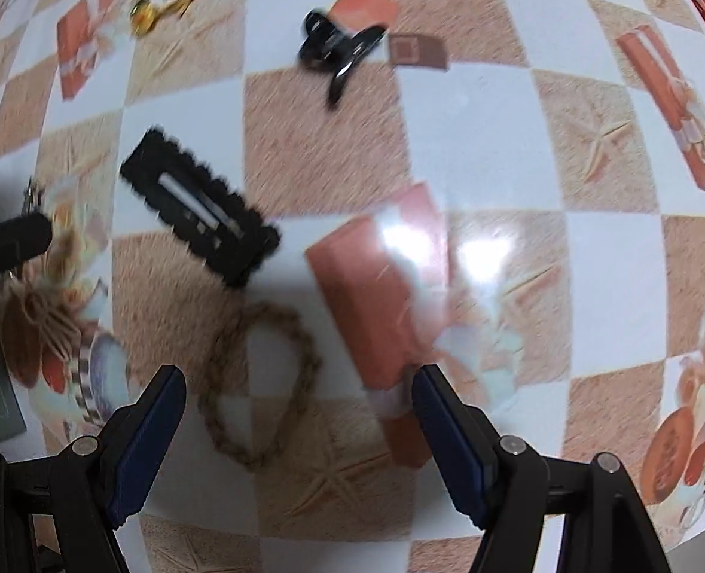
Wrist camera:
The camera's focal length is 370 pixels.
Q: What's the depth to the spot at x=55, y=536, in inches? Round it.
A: Estimated at 5in.
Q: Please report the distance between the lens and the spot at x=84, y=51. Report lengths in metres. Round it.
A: The camera is 0.14m from the spot at x=84, y=51.
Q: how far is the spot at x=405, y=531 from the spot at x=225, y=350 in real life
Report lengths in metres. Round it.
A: It comes to 0.11m.
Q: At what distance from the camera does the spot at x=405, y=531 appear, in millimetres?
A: Its depth is about 130mm.
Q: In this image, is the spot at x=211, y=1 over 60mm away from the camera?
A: Yep
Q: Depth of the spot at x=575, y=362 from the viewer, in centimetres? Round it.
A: About 13cm from the camera.
